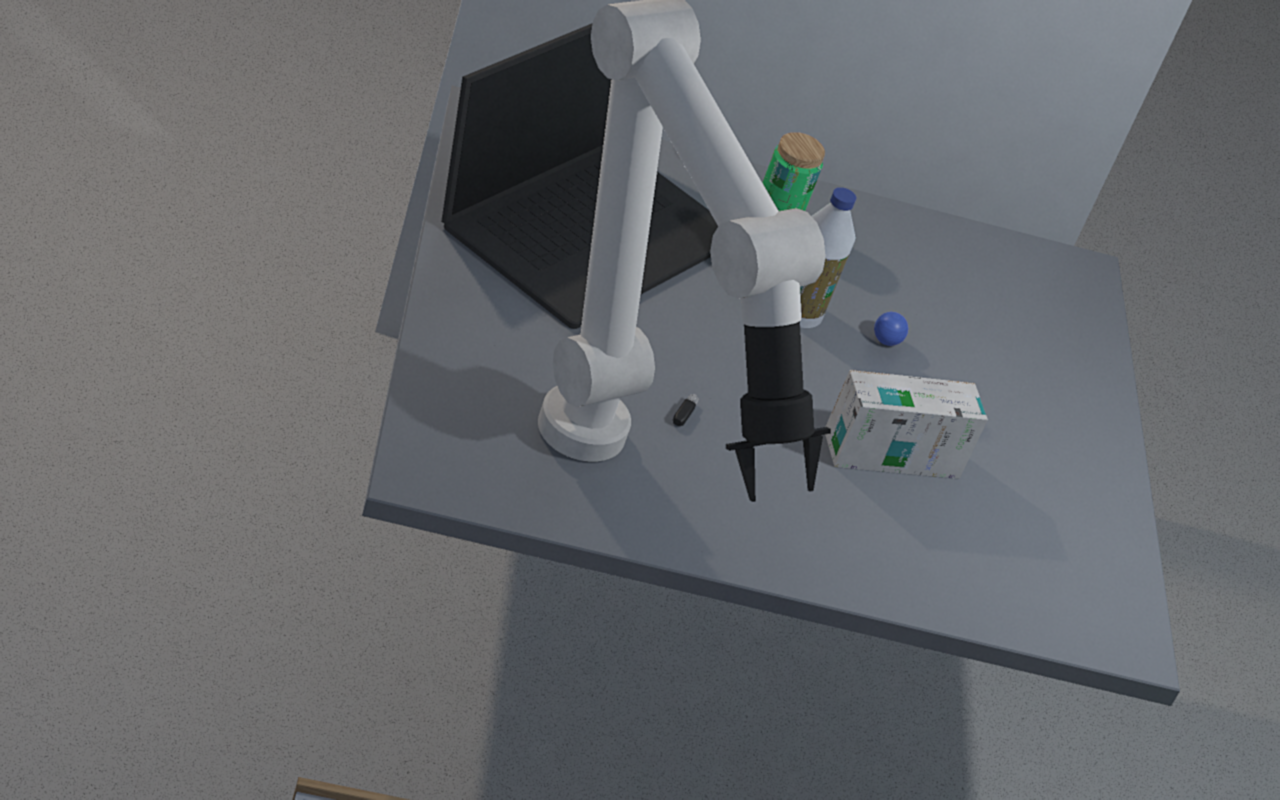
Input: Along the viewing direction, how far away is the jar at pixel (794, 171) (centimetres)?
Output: 329 centimetres
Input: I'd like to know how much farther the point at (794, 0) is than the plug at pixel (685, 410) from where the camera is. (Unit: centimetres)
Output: 54 centimetres
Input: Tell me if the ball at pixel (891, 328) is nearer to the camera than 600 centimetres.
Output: yes
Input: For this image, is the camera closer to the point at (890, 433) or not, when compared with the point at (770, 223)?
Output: no
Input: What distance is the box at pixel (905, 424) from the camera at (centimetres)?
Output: 301 centimetres
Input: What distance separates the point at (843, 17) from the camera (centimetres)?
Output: 358 centimetres
